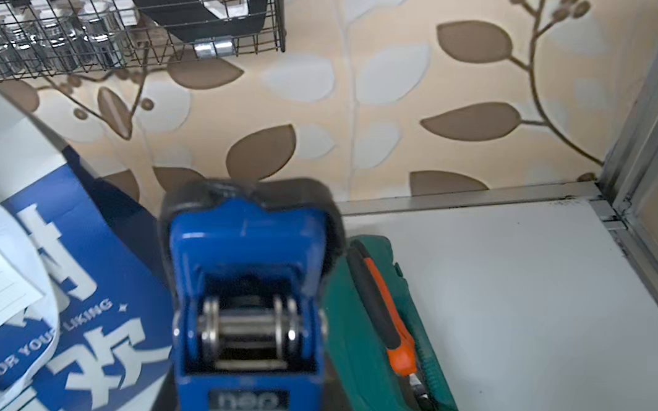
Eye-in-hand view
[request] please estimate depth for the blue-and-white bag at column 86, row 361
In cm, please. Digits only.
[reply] 31.7
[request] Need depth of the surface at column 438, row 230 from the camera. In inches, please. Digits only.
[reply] 21.5
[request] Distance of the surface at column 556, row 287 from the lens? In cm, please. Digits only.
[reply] 50.1
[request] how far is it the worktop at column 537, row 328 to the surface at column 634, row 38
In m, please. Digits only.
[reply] 0.289
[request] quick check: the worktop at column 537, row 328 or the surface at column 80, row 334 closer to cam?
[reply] surface at column 80, row 334
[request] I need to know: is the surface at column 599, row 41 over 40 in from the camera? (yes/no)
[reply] no
